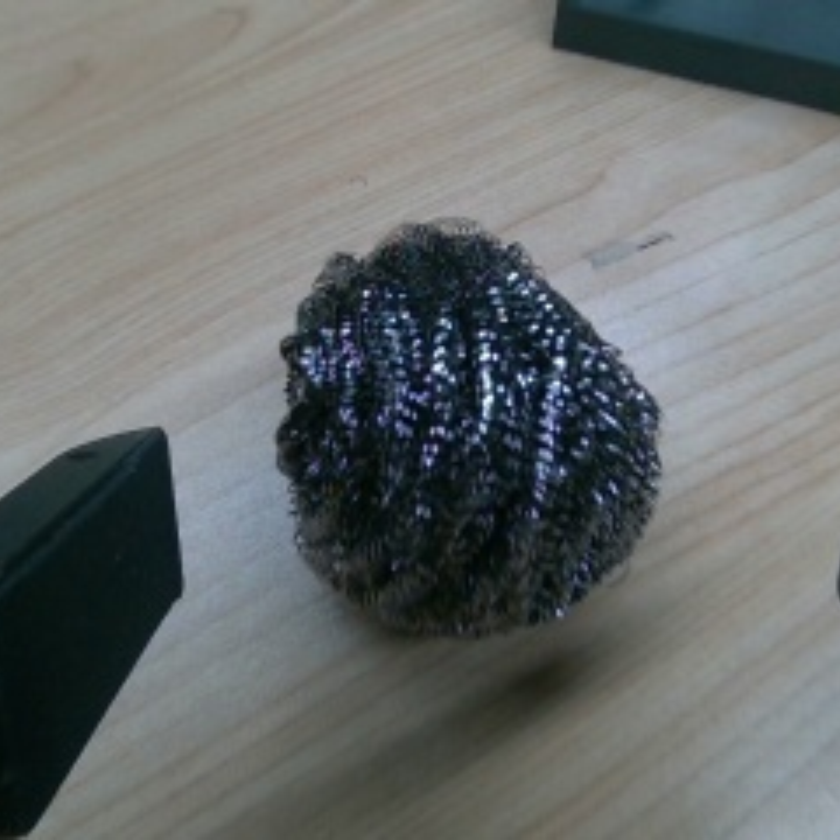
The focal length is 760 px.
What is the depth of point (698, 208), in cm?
17.4
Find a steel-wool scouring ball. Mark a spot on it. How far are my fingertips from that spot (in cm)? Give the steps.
Where the fingertips would meet: at (502, 471), depth ~ 11.4 cm
Steel-wool scouring ball: at (467, 456), depth ~ 9.7 cm
Ahead = object depth - fingertip depth = 9.7 - 11.4 = -1.7 cm
Right of the fingertips ~ -0.6 cm
Down from the fingertips ~ -0.3 cm
Distance = sqrt(ahead**2 + right**2 + down**2) = sqrt((-1.7)**2 + (-0.6)**2 + (-0.3)**2) = 1.8 cm
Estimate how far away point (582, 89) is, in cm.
18.9
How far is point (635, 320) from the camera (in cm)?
16.1
